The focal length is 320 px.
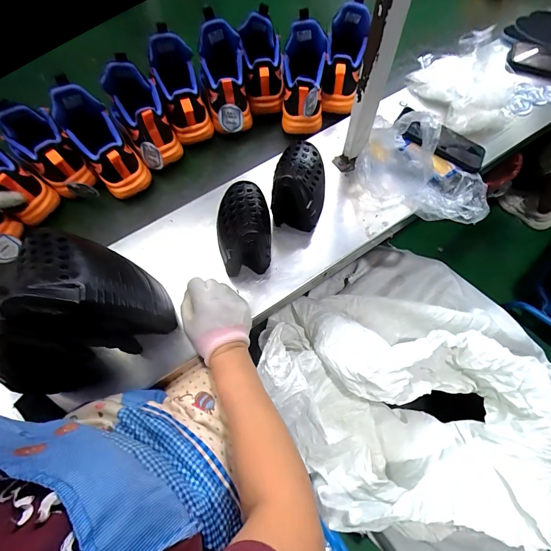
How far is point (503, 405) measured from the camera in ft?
1.926

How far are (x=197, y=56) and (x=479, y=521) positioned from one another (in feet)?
2.942

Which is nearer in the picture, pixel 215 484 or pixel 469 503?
pixel 215 484

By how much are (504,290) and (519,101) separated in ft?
3.092

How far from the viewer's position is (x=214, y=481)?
342 millimetres

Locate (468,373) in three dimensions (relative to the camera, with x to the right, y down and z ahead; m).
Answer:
(0.374, 0.189, 0.620)

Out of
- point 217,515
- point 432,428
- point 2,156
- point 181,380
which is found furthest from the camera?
point 432,428

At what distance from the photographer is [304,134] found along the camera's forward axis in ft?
2.070

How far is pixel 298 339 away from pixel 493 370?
353 mm

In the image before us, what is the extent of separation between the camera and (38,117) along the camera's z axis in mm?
544

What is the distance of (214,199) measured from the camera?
0.558 m

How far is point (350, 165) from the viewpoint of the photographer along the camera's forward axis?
0.583 metres

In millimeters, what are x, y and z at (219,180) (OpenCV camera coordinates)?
(-104, -178, 595)

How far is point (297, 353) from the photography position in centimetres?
57.7

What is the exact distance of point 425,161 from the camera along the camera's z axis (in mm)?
445

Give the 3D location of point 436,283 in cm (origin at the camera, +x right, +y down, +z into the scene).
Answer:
(36.0, 1.9, 71.5)

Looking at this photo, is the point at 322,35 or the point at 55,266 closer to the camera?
the point at 55,266

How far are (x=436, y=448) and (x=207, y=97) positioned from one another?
2.593 ft

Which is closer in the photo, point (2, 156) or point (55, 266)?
point (55, 266)

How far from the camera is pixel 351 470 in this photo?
529mm

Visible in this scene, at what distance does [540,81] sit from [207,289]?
33.21 inches

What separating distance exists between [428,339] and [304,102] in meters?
0.464

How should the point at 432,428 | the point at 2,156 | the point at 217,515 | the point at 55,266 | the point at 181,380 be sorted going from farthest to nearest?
1. the point at 432,428
2. the point at 2,156
3. the point at 181,380
4. the point at 55,266
5. the point at 217,515
